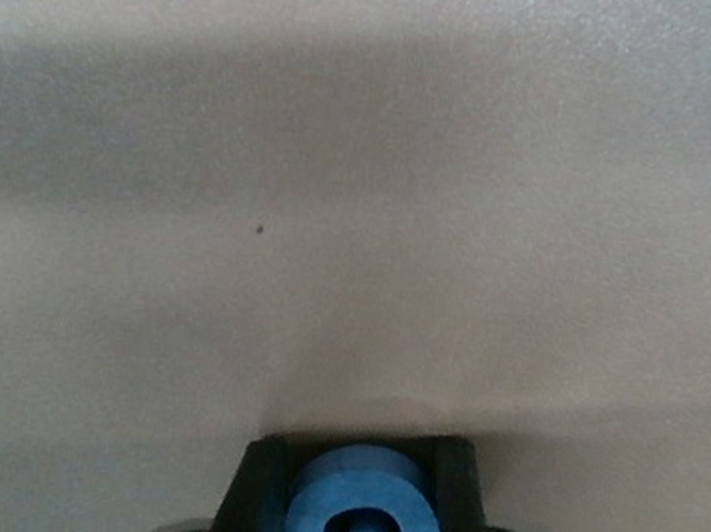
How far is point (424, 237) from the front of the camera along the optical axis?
146 millimetres

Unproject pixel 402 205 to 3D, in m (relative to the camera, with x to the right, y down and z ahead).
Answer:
(0.009, -0.011, 0.144)

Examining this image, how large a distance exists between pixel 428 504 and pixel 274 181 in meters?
0.07

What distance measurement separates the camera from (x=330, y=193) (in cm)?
14.5

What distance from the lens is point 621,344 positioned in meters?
0.15

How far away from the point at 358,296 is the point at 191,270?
0.106 ft

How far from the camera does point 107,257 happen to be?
0.502ft

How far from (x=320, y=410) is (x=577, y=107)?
7.8 cm

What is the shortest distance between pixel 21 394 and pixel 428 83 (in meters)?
0.10

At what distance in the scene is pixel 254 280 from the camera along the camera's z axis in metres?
0.15

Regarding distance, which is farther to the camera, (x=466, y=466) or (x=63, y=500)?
(x=63, y=500)

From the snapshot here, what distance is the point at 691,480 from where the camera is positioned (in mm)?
157

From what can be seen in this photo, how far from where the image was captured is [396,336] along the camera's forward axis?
0.15m

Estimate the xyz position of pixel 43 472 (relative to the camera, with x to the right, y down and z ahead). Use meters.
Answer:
(-0.065, 0.043, 0.170)

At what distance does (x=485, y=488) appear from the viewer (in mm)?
162

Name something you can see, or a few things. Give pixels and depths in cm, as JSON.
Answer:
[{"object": "blue letter", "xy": [360, 524], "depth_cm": 15.2}]

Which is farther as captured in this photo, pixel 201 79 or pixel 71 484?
pixel 71 484
